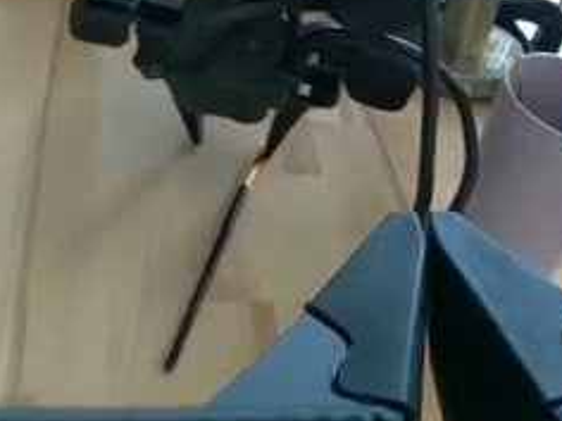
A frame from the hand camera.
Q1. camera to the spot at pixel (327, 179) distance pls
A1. approx. 48.1 centimetres

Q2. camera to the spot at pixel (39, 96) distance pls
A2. approx. 48.9 centimetres

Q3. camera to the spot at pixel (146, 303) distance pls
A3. approx. 39.3 centimetres

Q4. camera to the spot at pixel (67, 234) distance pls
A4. approx. 41.6 centimetres

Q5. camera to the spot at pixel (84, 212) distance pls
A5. approx. 42.9 centimetres

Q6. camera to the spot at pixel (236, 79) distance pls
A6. approx. 38.6 centimetres

